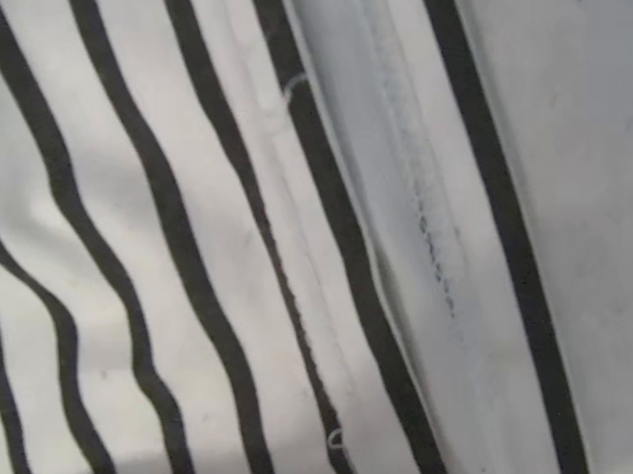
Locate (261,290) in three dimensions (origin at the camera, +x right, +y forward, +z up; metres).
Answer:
(-0.010, 0.131, -0.010)

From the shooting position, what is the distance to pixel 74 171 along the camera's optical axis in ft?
0.466

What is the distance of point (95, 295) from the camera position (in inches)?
5.62

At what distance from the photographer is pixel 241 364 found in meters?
0.133

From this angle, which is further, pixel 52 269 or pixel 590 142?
pixel 52 269

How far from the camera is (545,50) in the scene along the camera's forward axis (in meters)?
0.117

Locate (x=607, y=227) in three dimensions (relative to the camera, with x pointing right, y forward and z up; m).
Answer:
(0.053, 0.112, 0.002)

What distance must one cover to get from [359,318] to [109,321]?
54mm

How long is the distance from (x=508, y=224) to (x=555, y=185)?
0.011 m

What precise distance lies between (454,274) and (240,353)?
0.150 ft

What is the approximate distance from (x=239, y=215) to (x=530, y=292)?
5.7 cm

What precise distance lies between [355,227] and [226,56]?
0.124ft

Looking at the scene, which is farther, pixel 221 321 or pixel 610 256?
pixel 221 321

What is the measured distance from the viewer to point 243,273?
0.132 metres

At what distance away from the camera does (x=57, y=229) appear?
14.4cm

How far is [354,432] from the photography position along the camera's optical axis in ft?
0.410

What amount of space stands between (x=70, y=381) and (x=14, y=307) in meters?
0.019

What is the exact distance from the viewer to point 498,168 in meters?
0.118

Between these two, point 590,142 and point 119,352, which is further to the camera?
point 119,352

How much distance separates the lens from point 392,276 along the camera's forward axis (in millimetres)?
122

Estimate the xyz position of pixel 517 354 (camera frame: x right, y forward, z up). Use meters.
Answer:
(0.038, 0.116, -0.020)
